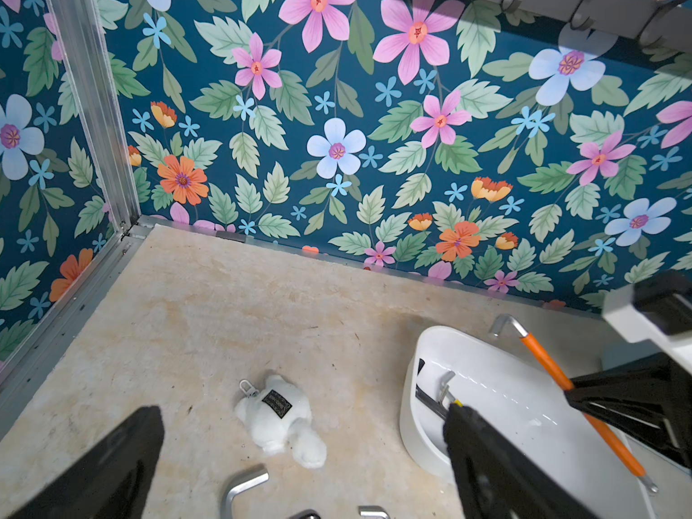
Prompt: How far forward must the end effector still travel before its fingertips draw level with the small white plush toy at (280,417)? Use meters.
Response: About 0.144 m

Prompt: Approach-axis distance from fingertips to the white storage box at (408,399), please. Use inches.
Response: About 6.6 in

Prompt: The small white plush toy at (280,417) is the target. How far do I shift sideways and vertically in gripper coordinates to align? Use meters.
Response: Left: 0.032 m, down: 0.200 m

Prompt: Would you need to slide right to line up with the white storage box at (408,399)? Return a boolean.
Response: True

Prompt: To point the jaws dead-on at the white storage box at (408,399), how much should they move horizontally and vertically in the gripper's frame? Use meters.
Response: Right: 0.110 m, down: 0.205 m

